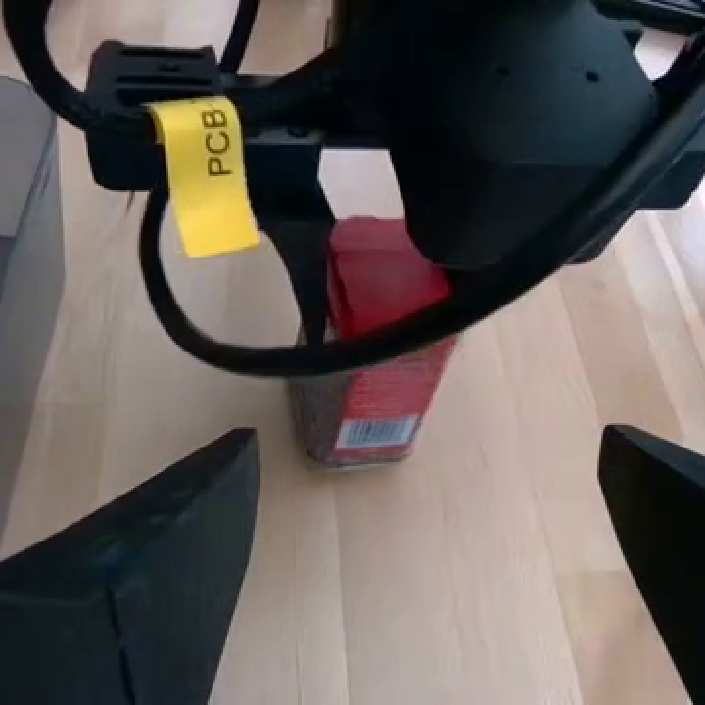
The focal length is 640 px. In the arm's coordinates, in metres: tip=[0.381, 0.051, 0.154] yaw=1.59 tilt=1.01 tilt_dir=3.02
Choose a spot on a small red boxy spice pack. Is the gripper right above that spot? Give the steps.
Small red boxy spice pack: pixel (359, 410)
Where the gripper would land: (304, 647)
Gap right in the picture: about 0.008 m
Gap up in the picture: about 0.071 m
Picture right, in the arm's axes = (cos(yaw), sin(yaw)) = (cos(1.59), sin(1.59)) = (-0.019, 1.000)
Picture up, in the arm's axes = (-sin(yaw), cos(yaw)) = (-1.000, -0.019)
Move = gap right * picture right + gap up * picture up = 0.008 * (-0.019, 1.000) + 0.071 * (-1.000, -0.019) = (-0.071, 0.007) m
Goal = tip + move = (0.381, 0.051) + (-0.071, 0.007) = (0.310, 0.058) m
Length of the move = sqrt((-0.071)^2 + 0.007^2) = 0.071 m
Lined up (within 0.02 m)? 0.071 >= 0.02, so no
